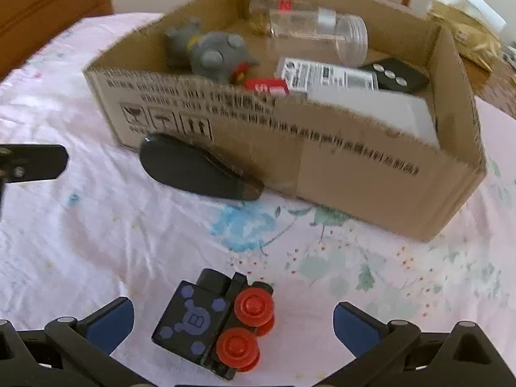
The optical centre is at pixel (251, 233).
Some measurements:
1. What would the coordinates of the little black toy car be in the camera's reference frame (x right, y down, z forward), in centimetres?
(-1.0, 4.3, 14.1)
